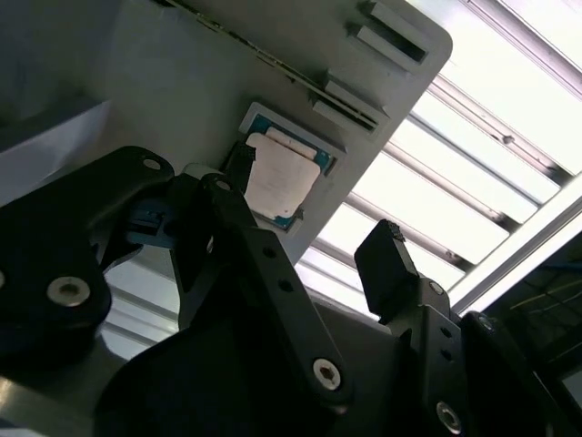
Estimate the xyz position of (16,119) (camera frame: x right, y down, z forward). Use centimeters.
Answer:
(-15.2, -5.4, 19.8)

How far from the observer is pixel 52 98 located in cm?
19.2

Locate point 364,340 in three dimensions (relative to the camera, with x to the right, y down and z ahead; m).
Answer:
(0.018, 0.030, 0.087)

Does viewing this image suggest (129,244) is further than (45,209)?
Yes

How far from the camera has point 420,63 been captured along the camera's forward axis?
0.514 feet

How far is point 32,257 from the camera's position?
63mm

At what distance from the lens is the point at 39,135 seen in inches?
5.72

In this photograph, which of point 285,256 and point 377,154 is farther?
point 377,154

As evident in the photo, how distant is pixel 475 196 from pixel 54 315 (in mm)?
228

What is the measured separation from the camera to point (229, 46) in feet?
0.581

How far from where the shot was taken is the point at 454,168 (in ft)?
0.703

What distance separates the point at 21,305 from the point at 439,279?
9.93 inches

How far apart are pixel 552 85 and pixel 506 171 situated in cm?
5.1

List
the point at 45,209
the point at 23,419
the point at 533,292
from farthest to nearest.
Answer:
the point at 533,292 > the point at 45,209 > the point at 23,419

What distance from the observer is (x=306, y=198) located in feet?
0.707

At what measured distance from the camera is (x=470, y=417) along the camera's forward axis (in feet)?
0.231

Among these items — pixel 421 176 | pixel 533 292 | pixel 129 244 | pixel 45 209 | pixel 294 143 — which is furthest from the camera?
pixel 533 292

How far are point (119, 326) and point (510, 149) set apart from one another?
307 mm

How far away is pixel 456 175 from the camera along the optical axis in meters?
0.216

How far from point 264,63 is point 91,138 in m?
0.103

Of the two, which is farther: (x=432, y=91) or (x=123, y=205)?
(x=432, y=91)

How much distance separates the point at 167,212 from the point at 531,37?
0.636 ft

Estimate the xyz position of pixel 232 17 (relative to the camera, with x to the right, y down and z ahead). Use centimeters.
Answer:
(-2.7, -9.4, 17.0)
